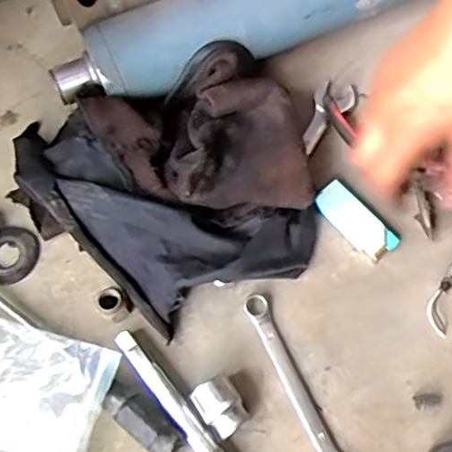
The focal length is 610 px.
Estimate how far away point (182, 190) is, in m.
0.453
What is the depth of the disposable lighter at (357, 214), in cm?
49.1
